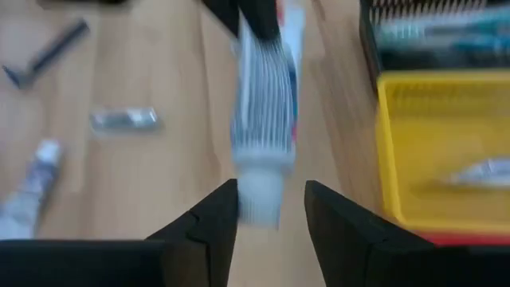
Locate the yellow basket located at <443, 124> first; is the white toothpaste tube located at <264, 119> on its left or right side in the image?
[A] left [B] right
Answer: A
Destination is the white toothpaste tube. Moving the yellow basket located at <443, 124> there: closer to the camera or farther from the camera?
[A] farther [B] closer
Answer: B
